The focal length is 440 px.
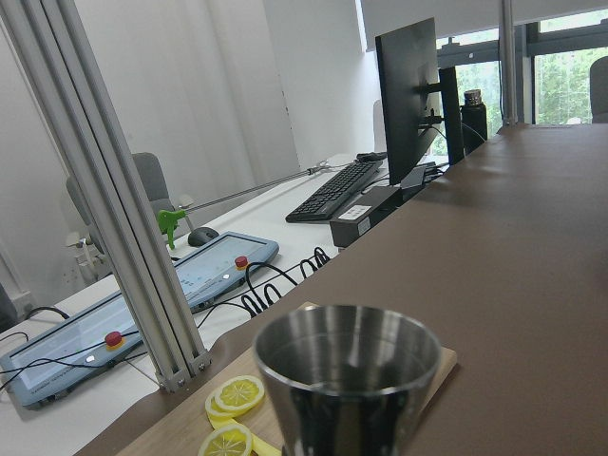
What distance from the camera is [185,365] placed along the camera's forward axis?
0.573m

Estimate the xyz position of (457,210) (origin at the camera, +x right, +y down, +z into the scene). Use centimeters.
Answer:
(30.5, -4.0, 88.3)

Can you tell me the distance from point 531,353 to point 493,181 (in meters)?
0.553

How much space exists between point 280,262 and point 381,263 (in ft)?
1.156

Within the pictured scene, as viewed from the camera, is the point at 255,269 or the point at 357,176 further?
the point at 357,176

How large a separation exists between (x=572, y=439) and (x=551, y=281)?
26.3cm

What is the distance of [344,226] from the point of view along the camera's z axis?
1042 millimetres

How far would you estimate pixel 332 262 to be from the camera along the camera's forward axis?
79.7cm

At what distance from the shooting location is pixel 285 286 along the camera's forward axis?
0.934m

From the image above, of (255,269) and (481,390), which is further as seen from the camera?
(255,269)

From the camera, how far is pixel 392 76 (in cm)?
93.3

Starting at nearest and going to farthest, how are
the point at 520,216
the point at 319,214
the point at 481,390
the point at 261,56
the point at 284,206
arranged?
1. the point at 481,390
2. the point at 520,216
3. the point at 319,214
4. the point at 284,206
5. the point at 261,56

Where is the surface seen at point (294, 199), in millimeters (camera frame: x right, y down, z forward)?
(-31, -103, 1448)

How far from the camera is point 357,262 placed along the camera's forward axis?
778mm

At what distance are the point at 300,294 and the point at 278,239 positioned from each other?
472 mm

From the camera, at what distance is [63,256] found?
229.1 cm

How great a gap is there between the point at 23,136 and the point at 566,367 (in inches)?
93.10

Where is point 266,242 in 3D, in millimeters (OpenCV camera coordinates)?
(-96, 31, 1109)

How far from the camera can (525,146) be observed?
1140 millimetres

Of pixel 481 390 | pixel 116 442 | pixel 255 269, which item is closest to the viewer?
pixel 481 390

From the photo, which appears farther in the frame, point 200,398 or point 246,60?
point 246,60

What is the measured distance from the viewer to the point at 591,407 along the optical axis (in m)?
0.426

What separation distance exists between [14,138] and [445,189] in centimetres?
202.1
